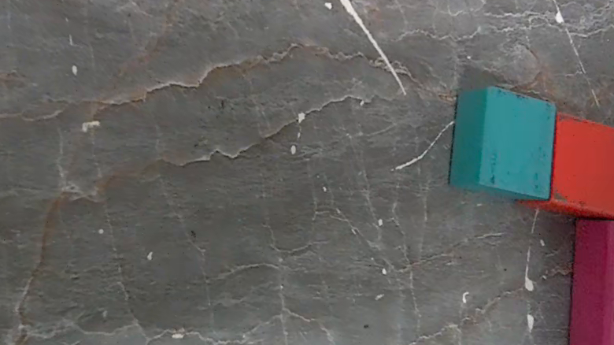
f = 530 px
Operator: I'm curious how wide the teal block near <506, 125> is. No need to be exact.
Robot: 32mm.
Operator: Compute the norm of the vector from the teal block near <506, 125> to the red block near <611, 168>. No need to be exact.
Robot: 47mm.
